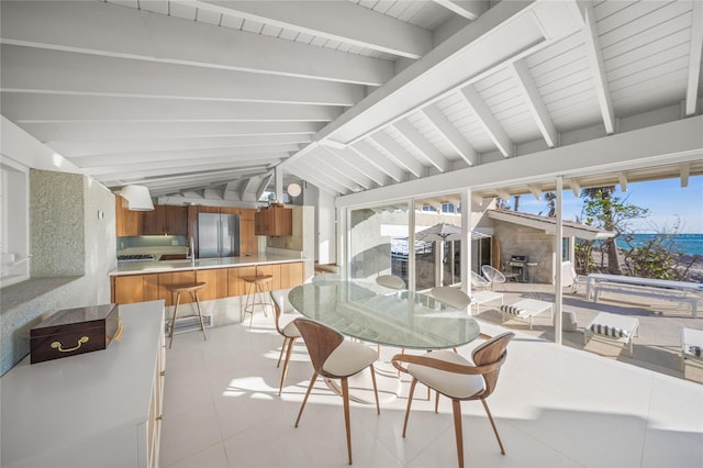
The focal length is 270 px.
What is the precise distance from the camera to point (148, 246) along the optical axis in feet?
22.2

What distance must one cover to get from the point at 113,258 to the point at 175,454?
10.5 feet

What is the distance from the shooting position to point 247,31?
186 cm

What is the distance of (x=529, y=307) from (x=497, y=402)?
184cm

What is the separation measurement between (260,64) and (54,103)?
1601 millimetres

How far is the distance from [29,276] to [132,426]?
1.78 meters

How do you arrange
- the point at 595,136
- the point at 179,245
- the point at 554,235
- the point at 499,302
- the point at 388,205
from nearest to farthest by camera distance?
the point at 595,136 < the point at 554,235 < the point at 499,302 < the point at 388,205 < the point at 179,245

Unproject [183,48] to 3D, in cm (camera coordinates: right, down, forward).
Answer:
(-105, -116, 168)

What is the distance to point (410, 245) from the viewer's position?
5.16m

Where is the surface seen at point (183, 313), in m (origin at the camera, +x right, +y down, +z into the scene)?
(-2.44, 1.16, 3.91)

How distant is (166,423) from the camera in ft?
6.53

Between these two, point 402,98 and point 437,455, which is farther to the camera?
point 402,98

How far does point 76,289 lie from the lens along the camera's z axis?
6.44 ft

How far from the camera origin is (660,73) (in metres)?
2.13

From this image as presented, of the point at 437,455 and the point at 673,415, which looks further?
the point at 673,415

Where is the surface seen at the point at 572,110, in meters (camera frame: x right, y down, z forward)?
(2.23, -1.25, 2.70)

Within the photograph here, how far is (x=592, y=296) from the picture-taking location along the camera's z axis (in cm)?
315

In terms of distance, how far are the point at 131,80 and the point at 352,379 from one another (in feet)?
10.1

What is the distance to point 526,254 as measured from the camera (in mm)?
3674

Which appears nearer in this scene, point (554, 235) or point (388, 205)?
point (554, 235)

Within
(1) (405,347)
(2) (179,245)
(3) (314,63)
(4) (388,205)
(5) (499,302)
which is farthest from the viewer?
(2) (179,245)

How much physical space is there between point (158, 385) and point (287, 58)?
2.42 metres

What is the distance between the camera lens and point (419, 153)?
428cm
